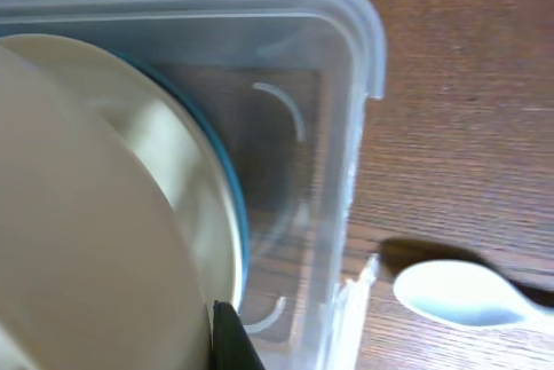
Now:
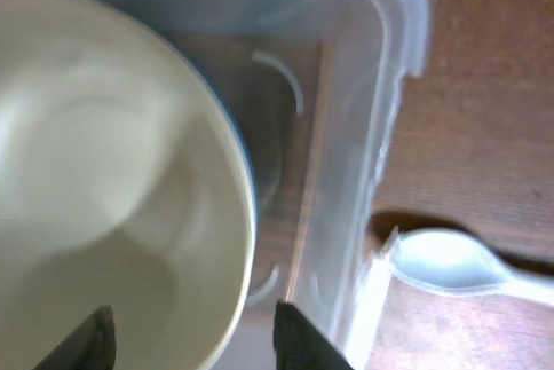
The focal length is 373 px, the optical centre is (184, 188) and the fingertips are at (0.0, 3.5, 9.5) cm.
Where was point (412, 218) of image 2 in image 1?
[423, 247]
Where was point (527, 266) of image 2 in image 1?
[550, 300]
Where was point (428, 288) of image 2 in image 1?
[445, 322]
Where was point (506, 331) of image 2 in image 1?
out of view
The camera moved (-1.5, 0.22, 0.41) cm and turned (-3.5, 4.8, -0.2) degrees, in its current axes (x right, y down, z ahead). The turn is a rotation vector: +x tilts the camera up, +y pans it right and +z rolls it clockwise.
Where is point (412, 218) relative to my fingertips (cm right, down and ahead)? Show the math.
In image 1: (423, 247)
Lens distortion: small
With the camera's turn undone = (423, 247) rotated by (3.5, -4.8, 0.2) degrees = (379, 222)
Shift in x = 379 − 412 = -33 px
Pixels from centre = 379 − 184 = 195 px
Depth = (focal length × move right − pixels from centre × move ahead) / shift = (373 × (-1.5) − 195 × 0.41) / (-33) = (-559.5 − 79.95) / (-33) = -639.45 / (-33) = 19.4 cm
Right of the camera ≈ 12.0 cm
Down from the camera ≈ 1.5 cm
From the fingertips = (right, down, depth) − fingertips = (12.0, 1.5, 19.4) − (0.0, 3.5, 9.5) = (12.0, -2.0, 9.9) cm
If I closed now, would that point be between the fingertips? no
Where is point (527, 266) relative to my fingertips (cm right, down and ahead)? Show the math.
In image 1: (550, 300)
Lens distortion: small
With the camera's turn undone = (550, 300) rotated by (3.5, -4.8, 0.2) degrees = (488, 270)
Shift in x = 488 − 527 = -39 px
Pixels from centre = 488 − 184 = 304 px
Depth = (focal length × move right − pixels from centre × move ahead) / shift = (373 × (-1.5) − 304 × 0.41) / (-39) = (-559.5 − 124.64) / (-39) = -684.14 / (-39) = 17.5 cm
Right of the camera ≈ 16.3 cm
Down from the camera ≈ 3.7 cm
From the fingertips = (right, down, depth) − fingertips = (16.3, 3.7, 17.5) − (0.0, 3.5, 9.5) = (16.3, 0.2, 8.0) cm
If I closed now, would that point be between the fingertips? no
